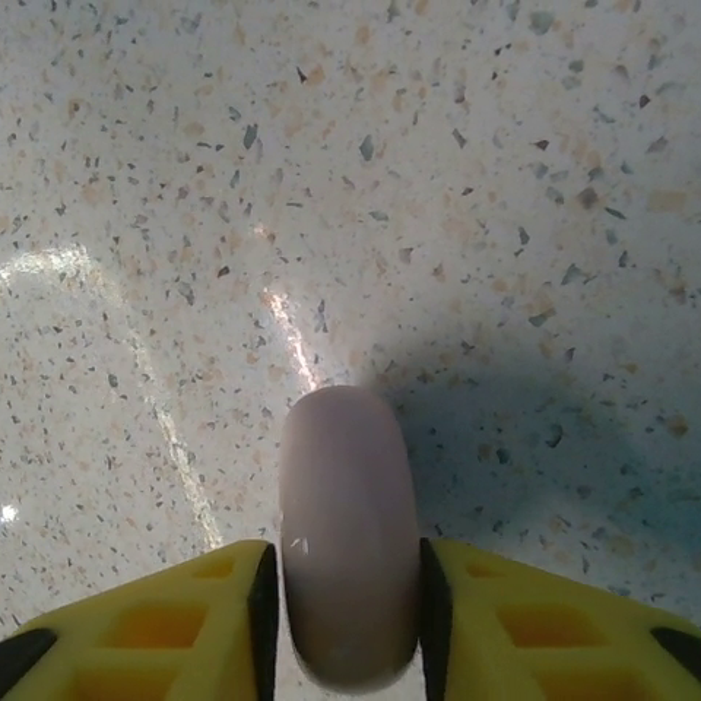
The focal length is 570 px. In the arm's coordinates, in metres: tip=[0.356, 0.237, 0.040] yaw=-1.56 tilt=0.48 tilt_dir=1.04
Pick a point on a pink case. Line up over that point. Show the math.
Pink case: pixel (345, 497)
Going straight down, the gripper lands at: (348, 568)
Offset right in the image ≈ 0.003 m
Offset up in the image ≈ 0.016 m
Image right, in the arm's axes = (cos(yaw), sin(yaw)) = (cos(-1.56), sin(-1.56)) = (0.011, -1.000)
Image up, in the arm's axes = (-sin(yaw), cos(yaw)) = (1.000, 0.011)
Move = offset right × image right + offset up × image up = 0.003 × (0.011, -1.000) + 0.016 × (1.000, 0.011) = (0.016, -0.003) m
Target = tip + move = (0.356, 0.237) + (0.016, -0.003) = (0.372, 0.234) m
Length of the move = √(0.016² + (-0.003)²) = 0.016 m
Lined up already (within 0.02 m)? 0.016 < 0.02, so yes
